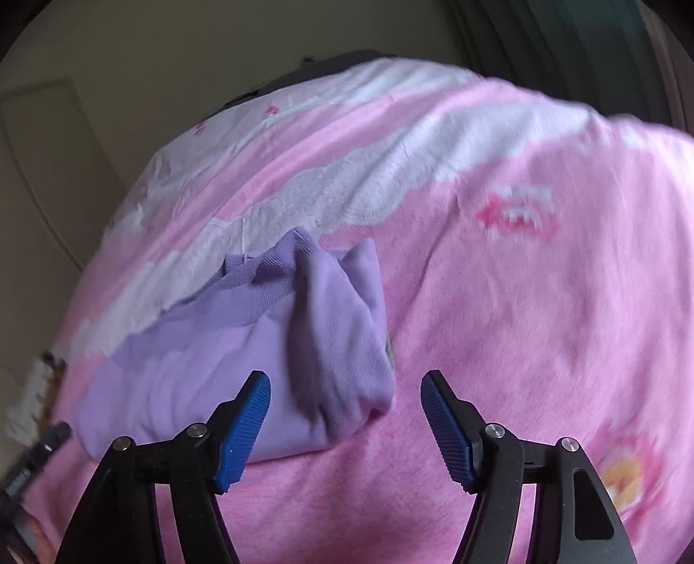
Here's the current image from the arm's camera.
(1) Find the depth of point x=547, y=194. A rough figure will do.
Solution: Estimated at 18 centimeters.
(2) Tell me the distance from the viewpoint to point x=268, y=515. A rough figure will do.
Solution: Point x=268, y=515 sits about 11 centimeters away.
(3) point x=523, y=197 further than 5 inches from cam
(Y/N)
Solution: Y
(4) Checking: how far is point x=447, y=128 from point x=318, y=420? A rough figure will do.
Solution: Looks like 32 centimeters.
